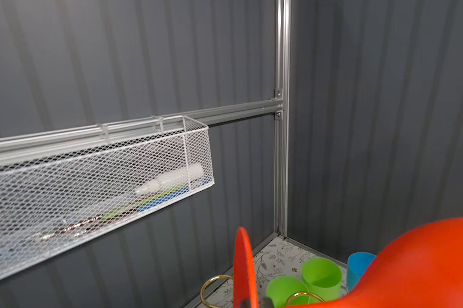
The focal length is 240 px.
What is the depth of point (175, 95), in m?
0.499
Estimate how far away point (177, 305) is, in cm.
63.3
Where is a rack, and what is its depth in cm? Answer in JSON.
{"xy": [17, 204], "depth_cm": 29.4}
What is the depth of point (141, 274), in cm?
53.1
